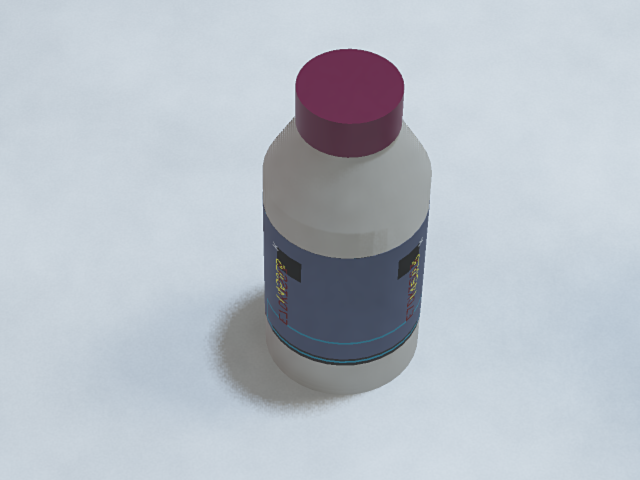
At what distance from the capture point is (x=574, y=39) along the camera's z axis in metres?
0.650

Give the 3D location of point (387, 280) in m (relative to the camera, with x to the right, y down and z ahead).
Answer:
(0.020, 0.012, 0.502)

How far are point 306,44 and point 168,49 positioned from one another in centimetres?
5.2

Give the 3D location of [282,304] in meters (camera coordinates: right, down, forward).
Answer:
(-0.011, 0.019, 0.518)

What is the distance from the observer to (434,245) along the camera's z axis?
0.580 meters

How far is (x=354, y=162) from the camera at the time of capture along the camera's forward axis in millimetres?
475

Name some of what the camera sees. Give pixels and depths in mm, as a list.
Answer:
- bottle (345, 227): 481 mm

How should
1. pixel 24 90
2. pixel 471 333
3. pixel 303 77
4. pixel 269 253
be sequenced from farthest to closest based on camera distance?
pixel 24 90 → pixel 471 333 → pixel 269 253 → pixel 303 77

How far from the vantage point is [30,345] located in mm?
550

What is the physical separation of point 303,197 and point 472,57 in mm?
181

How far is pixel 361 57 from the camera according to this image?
1.577 ft

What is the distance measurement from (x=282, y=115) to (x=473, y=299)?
0.349 ft

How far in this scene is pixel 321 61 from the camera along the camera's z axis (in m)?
0.479

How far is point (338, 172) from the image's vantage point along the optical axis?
47.6 centimetres

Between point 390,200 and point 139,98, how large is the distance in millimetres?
172

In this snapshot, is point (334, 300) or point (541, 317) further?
point (541, 317)

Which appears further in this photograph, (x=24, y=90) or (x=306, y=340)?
(x=24, y=90)

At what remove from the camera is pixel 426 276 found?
1.873 feet
